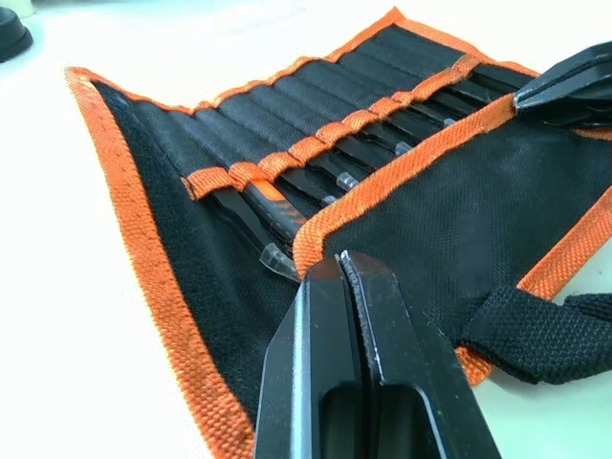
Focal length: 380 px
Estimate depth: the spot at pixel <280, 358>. It's 6.4 centimeters away.
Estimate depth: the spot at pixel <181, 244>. It's 11.3 centimeters away.
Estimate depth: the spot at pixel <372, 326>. It's 6.5 centimeters away.
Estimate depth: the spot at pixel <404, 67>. It's 19.7 centimeters away.
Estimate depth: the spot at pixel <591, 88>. It's 14.4 centimeters away.
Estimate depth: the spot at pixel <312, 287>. It's 7.8 centimeters away.
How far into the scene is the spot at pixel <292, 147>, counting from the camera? Depth: 15.3 centimeters.
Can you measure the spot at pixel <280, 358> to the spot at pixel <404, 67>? About 18.0 centimeters apart.
